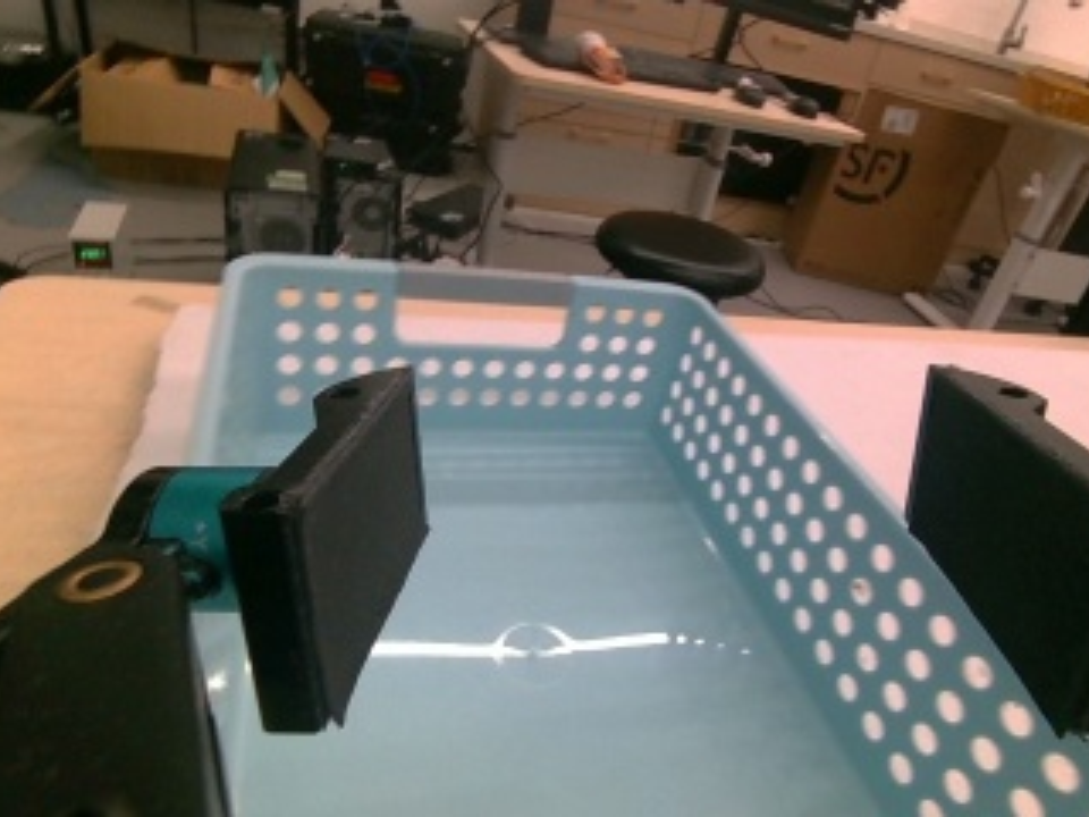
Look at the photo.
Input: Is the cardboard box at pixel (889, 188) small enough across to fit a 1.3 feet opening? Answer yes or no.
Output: No
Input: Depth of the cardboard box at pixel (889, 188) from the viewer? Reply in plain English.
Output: Maybe 8.5 feet.
